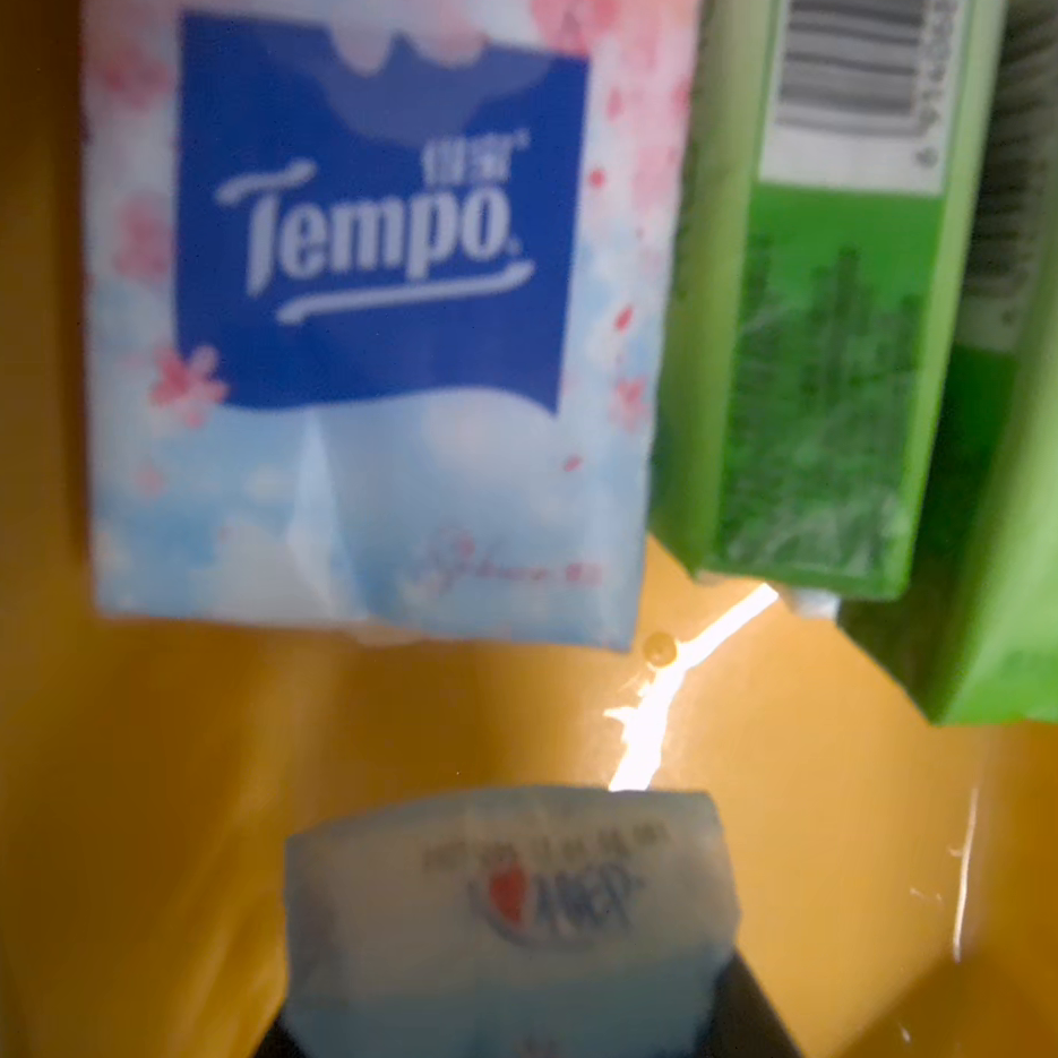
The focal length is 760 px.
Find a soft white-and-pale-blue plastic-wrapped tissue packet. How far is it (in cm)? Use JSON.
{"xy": [507, 930], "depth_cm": 6.3}
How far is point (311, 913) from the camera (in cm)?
6.4
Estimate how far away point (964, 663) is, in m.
0.066
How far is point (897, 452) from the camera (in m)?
0.064
